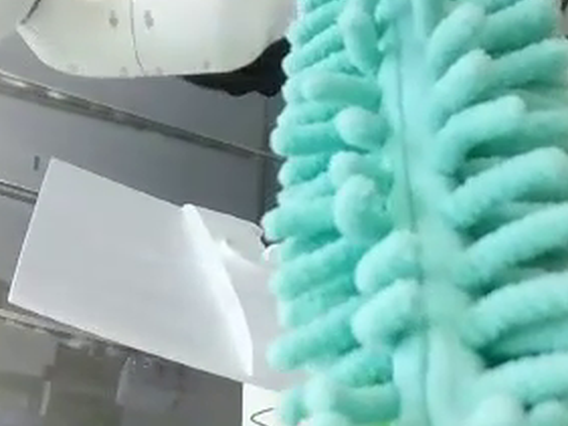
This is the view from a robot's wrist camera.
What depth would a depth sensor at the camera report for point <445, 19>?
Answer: Point <445, 19> sits about 126mm away.
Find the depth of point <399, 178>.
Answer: I'd say 118mm.
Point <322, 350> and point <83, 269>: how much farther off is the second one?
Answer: Estimated 562mm.
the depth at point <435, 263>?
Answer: It's 109mm away.
